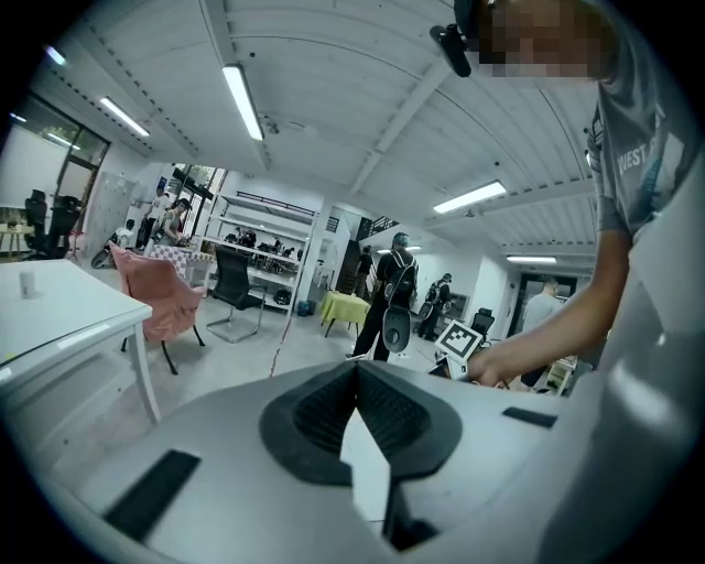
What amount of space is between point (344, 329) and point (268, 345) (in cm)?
147.6

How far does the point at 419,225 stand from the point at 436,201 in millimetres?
962

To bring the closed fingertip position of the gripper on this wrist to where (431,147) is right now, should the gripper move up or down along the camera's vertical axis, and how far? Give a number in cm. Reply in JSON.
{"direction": "up", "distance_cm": 169.9}

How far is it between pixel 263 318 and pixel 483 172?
3.765 metres

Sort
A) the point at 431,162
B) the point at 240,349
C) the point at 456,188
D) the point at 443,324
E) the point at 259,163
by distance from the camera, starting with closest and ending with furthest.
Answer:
the point at 240,349 → the point at 431,162 → the point at 456,188 → the point at 259,163 → the point at 443,324

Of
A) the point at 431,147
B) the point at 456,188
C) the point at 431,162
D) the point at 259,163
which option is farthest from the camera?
the point at 259,163

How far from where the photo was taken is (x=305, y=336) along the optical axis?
223.0cm

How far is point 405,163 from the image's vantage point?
208.5 centimetres

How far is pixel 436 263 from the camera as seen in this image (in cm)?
455.3

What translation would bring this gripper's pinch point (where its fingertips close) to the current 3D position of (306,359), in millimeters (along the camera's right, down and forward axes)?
(-522, 806, 1552)

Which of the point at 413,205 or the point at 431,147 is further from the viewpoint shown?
the point at 413,205

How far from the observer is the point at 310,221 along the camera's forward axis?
9.740ft

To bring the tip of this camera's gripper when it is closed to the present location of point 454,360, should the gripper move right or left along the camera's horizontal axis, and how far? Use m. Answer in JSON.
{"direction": "right", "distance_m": 0.160}

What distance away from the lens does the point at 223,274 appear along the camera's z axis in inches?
60.05

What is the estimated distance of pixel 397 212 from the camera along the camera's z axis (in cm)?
356.8

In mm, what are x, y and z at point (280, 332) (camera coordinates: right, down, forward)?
(-1007, 707, 2100)

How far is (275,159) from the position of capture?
264.8 centimetres

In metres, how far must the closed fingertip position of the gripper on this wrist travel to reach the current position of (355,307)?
2.372

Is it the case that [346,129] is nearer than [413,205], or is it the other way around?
[346,129]

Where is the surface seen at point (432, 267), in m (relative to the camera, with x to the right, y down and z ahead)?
(2.316, -0.392, 4.677)

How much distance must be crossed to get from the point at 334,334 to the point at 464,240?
12.798 ft

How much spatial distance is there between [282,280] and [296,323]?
0.782 meters

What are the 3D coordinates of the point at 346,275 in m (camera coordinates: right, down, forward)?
(-0.273, -0.149, 5.639)

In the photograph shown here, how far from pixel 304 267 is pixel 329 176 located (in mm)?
1906

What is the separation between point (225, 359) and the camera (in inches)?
46.56

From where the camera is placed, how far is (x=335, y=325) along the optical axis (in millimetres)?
3051
